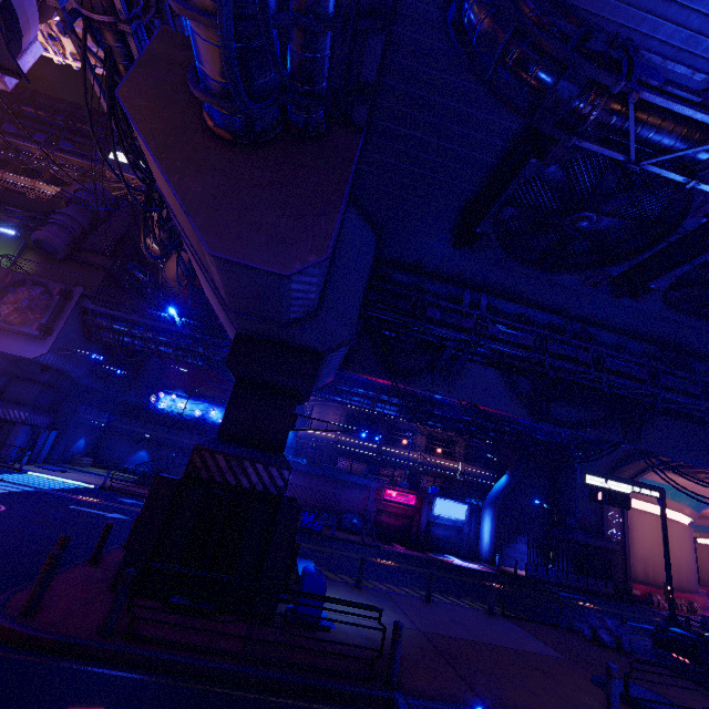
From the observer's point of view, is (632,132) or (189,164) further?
(189,164)

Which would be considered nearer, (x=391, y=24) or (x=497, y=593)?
(x=391, y=24)

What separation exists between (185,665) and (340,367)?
11141mm

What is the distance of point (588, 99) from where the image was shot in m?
5.87

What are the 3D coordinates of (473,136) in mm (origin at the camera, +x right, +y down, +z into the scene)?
(3176, -5805, 9453)

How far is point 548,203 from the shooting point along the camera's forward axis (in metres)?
10.1

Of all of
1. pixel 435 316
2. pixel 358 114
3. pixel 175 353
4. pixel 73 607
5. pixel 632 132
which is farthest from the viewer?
pixel 175 353

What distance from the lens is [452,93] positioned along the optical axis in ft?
28.2

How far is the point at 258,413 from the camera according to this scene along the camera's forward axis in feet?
37.7

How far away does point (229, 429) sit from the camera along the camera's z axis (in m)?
11.2

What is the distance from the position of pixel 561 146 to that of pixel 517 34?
115 inches

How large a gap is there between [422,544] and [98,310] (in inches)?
1358

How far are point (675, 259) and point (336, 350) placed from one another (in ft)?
35.0

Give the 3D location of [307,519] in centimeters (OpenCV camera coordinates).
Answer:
(-360, 1257, 2709)

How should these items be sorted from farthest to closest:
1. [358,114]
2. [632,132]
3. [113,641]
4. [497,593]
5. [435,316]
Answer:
[497,593] → [435,316] → [358,114] → [113,641] → [632,132]

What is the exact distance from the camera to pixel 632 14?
263 inches

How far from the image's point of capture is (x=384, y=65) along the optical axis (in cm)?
834

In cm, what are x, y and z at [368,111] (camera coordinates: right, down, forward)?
(35, -622, 906)

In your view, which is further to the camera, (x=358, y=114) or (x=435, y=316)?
(x=435, y=316)

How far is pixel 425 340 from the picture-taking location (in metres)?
16.4

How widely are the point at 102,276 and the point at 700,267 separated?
135 feet

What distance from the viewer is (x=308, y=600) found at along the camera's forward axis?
30.1ft

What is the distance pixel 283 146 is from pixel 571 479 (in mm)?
37194
